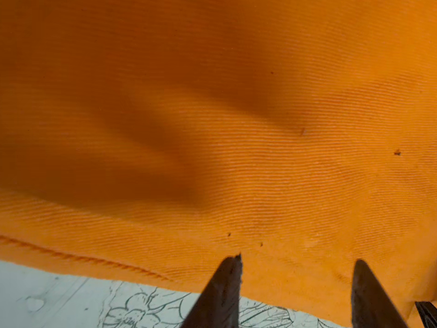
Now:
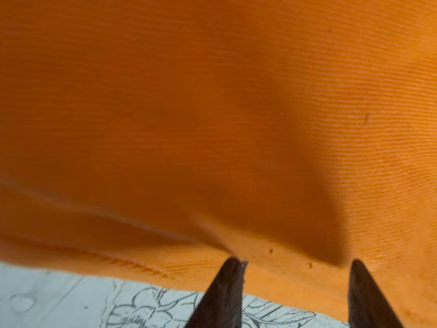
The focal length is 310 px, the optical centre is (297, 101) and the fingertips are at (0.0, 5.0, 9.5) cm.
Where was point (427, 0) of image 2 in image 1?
[354, 46]
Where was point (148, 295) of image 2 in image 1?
[139, 299]
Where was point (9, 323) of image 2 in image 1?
[23, 320]
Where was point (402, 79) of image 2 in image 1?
[338, 101]
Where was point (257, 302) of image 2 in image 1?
[243, 305]
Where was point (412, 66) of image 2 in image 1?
[347, 92]
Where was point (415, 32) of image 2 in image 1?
[347, 68]
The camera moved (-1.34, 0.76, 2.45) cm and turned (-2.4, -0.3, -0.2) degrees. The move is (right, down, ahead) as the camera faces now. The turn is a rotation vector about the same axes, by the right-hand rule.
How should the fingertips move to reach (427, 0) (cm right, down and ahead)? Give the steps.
Same point in image 1: (354, 46)
Lens distortion: small
With the camera's turn undone = (354, 46) rotated by (2.4, 0.3, 0.2) degrees = (356, 33)
Disparity in x = 356 - 427 = -71 px
Pixels from centre = 356 - 297 = 59 px
Depth = (focal length * move right - pixels from centre * move ahead) / disparity = (310 * (-1.34) - 59 * 2.45) / (-71) = (-415.4 - 144.55) / (-71) = -559.95 / (-71) = 7.9 cm
Right of the camera ≈ 3.3 cm
Down from the camera ≈ -2.4 cm
From the fingertips = (right, down, depth) - fingertips = (3.3, -2.4, 7.9) - (0.0, 5.0, 9.5) = (3.3, -7.4, -1.6) cm
Would closing now pinch that exact spot? no
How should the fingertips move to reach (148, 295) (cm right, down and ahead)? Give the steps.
Same point in image 1: (139, 299)
Lens distortion: small, but non-square pixels can throw off triangulation
Depth by eye ≈ 11.9 cm
Right of the camera ≈ -5.7 cm
Down from the camera ≈ 7.0 cm
From the fingertips = (right, down, depth) - fingertips = (-5.7, 7.0, 11.9) - (0.0, 5.0, 9.5) = (-5.7, 2.0, 2.4) cm
Would closing now pinch that exact spot? no
